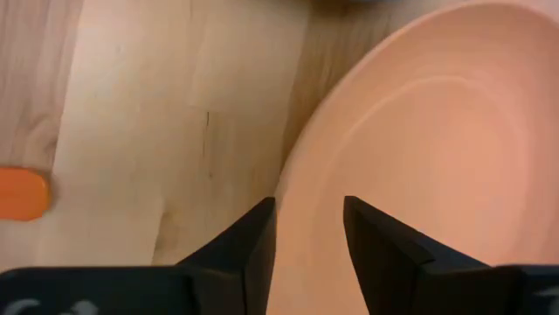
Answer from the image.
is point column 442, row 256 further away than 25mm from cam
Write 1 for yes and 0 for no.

1

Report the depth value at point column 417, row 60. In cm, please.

15.1cm

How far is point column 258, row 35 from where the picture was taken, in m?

0.133m

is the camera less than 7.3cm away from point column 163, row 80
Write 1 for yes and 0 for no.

0

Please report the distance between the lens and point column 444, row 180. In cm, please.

18.4cm

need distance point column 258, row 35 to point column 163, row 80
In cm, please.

4.8cm

